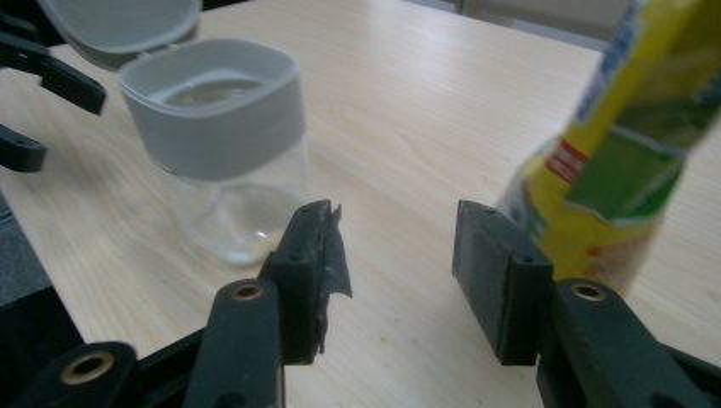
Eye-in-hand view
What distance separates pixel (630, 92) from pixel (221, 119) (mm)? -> About 140 millimeters.
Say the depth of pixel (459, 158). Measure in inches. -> About 11.9 inches.
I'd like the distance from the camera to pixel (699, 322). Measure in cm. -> About 19.6 centimeters.
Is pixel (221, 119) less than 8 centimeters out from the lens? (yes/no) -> No.
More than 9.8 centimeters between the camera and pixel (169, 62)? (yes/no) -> Yes.
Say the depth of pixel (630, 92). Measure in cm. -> About 9.8 centimeters.
